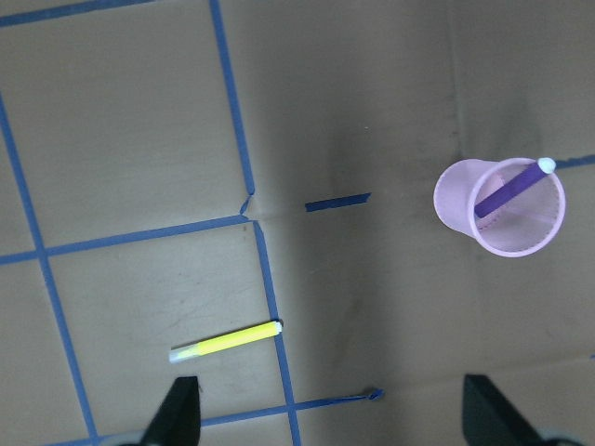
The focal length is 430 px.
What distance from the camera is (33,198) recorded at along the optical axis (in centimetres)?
46.2

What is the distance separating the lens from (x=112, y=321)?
1.605 feet

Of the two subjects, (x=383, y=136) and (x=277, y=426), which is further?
(x=277, y=426)

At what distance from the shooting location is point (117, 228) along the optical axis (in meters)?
0.471

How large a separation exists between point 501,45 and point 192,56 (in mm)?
326

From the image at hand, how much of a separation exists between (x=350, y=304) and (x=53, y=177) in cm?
35.5

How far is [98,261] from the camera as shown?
477 mm

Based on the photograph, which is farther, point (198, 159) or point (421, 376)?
point (421, 376)

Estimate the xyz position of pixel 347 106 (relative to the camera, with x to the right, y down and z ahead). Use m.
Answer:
(0.049, -0.124, 0.460)

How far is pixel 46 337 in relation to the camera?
0.489 m

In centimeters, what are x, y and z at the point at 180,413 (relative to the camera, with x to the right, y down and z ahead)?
(-3.4, 5.5, 12.2)

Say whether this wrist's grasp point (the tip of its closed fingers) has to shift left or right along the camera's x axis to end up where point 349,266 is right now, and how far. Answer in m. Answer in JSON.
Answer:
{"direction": "right", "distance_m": 0.042}

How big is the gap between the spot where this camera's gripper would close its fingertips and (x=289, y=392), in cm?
38.4

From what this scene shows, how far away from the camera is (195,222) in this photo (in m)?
0.474

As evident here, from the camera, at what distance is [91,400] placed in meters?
0.505

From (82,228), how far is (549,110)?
0.529 meters

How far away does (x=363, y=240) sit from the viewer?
1.596ft

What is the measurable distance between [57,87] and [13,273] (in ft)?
0.687

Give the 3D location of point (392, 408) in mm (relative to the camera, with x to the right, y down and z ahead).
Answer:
(112, 227, 525)

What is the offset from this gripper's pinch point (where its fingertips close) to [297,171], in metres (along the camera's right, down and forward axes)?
(-0.017, -0.114, 0.309)

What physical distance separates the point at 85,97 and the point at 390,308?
0.407 m

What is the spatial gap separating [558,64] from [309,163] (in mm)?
290

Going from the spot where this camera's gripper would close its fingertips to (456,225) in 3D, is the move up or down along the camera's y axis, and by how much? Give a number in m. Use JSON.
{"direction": "up", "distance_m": 0.056}

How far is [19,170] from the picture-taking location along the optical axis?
1.495 feet
